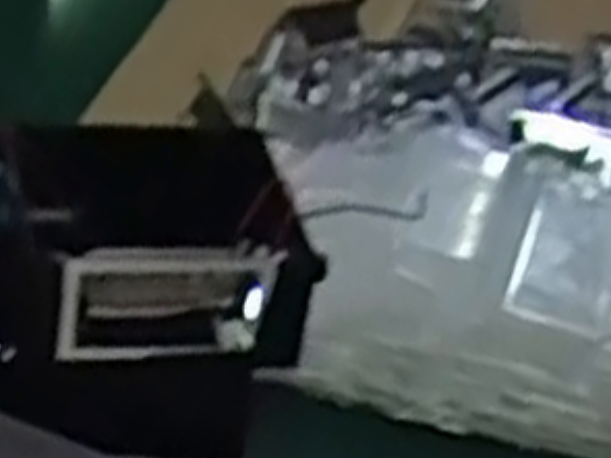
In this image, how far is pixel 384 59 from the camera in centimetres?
82.7

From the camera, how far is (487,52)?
2.635 ft

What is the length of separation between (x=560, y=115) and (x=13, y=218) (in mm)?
360

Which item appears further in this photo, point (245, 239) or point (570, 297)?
point (570, 297)

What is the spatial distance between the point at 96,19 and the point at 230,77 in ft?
1.275

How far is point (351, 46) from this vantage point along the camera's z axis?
0.823 m

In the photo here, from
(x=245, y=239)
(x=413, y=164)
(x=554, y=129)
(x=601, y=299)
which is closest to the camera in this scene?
(x=245, y=239)

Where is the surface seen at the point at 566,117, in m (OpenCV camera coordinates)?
(0.120, -0.051, 0.759)

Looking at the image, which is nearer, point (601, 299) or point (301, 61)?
point (601, 299)

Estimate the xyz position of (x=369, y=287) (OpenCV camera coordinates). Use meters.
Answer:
(0.024, 0.022, 0.603)

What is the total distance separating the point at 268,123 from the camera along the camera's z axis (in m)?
0.774

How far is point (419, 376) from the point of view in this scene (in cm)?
62.9

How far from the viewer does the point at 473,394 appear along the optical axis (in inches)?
24.64

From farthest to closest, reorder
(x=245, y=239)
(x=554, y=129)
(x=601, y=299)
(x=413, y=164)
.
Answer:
(x=554, y=129)
(x=413, y=164)
(x=601, y=299)
(x=245, y=239)

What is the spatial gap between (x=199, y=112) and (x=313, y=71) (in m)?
0.091

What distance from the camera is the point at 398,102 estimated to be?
792mm

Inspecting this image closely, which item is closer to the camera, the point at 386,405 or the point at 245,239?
the point at 245,239

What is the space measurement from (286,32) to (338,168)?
7.57 inches

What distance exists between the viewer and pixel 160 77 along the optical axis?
872mm

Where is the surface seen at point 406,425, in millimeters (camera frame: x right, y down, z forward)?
(40, 79, 646)

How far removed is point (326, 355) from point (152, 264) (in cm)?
18.6

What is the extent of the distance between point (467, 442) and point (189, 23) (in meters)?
0.307

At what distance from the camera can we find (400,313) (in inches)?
23.90
